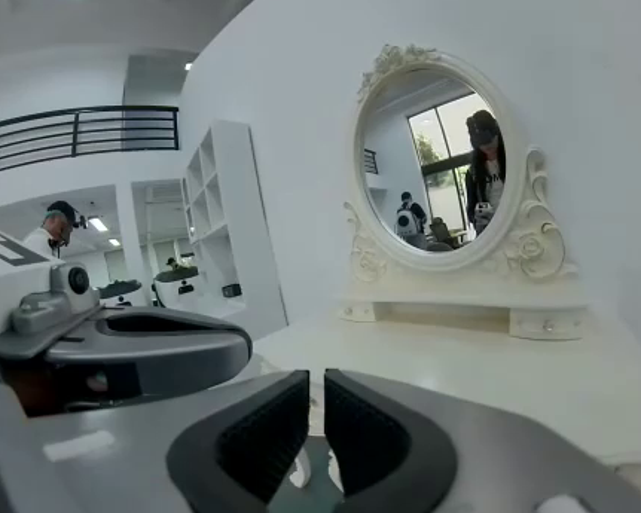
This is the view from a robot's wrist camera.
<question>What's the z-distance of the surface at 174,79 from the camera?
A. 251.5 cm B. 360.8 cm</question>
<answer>A</answer>
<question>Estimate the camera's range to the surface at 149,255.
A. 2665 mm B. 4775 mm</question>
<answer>A</answer>
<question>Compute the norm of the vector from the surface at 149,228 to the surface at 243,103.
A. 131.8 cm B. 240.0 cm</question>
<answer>B</answer>
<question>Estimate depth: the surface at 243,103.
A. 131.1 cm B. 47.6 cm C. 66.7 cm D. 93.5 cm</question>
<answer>A</answer>
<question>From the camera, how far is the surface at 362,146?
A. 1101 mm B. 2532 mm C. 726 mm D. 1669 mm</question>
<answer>C</answer>
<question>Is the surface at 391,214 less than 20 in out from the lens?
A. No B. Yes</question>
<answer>A</answer>
